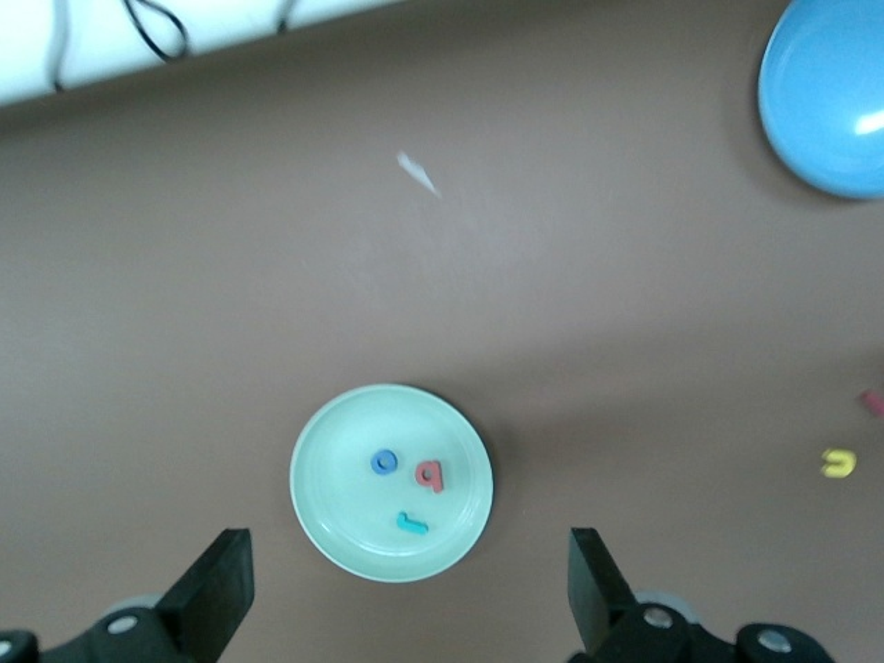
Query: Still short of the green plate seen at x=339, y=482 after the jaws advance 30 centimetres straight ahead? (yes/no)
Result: Yes
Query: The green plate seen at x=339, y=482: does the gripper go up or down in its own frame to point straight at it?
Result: Down
